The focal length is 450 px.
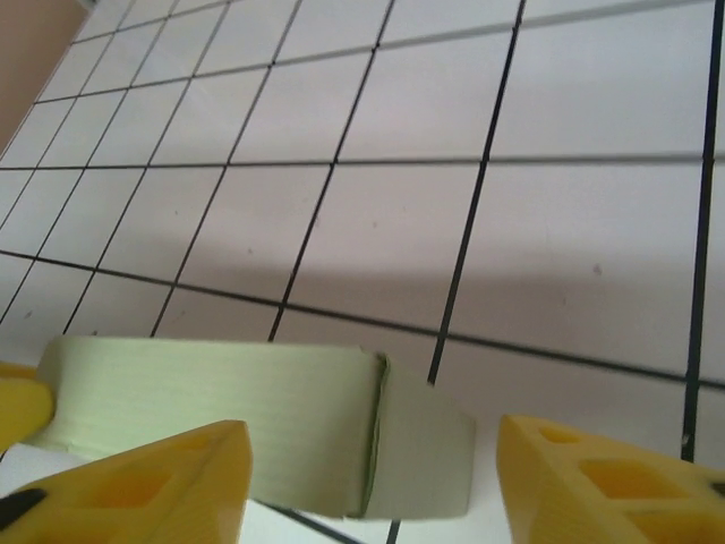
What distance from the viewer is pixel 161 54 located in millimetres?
470

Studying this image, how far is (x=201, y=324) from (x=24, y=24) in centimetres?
61.1

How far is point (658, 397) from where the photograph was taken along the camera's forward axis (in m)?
0.170

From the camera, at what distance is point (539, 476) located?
7.3 centimetres

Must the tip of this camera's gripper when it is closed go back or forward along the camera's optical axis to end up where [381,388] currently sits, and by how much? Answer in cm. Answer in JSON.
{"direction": "forward", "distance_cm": 2.0}

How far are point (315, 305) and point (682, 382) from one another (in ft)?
0.572

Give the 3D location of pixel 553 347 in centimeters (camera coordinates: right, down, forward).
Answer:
(8.3, 3.1, 19.4)

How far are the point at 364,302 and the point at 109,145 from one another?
1.154ft

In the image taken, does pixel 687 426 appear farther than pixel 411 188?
No

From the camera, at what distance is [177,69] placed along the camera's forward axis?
442 mm

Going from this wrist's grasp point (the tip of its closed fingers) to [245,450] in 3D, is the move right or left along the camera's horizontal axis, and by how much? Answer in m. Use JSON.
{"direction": "left", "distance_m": 0.026}

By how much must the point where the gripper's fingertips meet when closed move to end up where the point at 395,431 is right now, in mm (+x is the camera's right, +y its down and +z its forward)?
(7, 6, 25)

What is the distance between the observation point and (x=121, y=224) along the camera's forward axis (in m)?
0.375

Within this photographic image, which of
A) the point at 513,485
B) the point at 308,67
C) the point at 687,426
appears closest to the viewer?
the point at 513,485

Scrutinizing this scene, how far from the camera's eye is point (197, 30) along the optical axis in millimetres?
457

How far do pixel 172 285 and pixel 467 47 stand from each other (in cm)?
25.6

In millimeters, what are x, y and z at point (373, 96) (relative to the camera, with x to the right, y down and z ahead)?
(8, -123, 305)

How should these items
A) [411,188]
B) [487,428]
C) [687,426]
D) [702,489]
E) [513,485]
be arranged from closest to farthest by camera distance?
[702,489] → [513,485] → [687,426] → [487,428] → [411,188]

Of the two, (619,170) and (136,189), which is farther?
(136,189)

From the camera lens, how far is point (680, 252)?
18.7 centimetres

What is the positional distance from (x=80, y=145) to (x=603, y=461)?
0.547m

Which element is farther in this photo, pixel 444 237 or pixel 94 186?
pixel 94 186

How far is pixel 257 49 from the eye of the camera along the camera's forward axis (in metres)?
0.392

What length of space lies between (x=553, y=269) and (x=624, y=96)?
0.101 metres

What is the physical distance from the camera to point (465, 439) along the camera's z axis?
0.587ft

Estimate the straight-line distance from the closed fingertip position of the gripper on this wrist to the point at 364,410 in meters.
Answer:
0.018

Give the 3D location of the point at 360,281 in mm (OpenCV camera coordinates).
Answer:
(-1, 3, 250)
